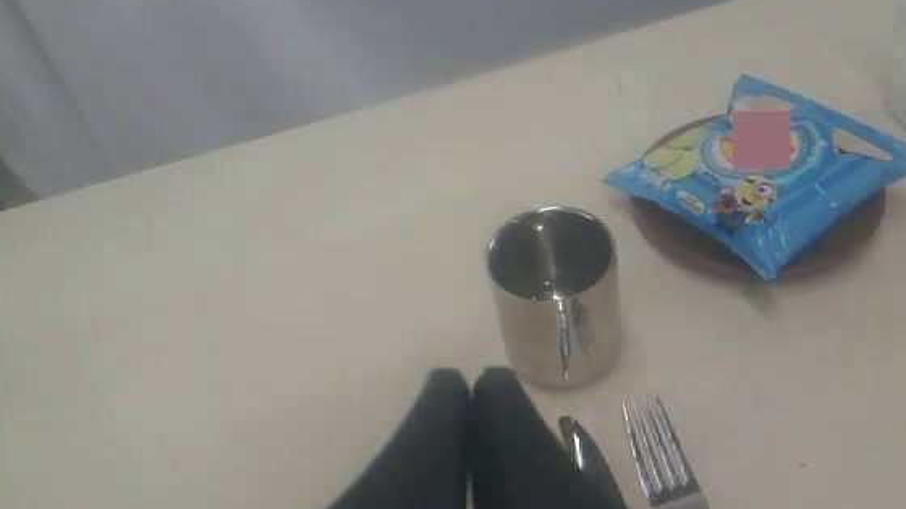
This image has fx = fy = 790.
### Suppose a fan blew on the blue chip bag at (764, 215) from the side that faces away from the centre of the picture. Which way would it get pushed, left or right?
A) right B) left
B) left

### Moving the brown plate at (664, 228) away from the photo's centre by pushing: which side is the pusher on, left or right?
A) left B) right
A) left

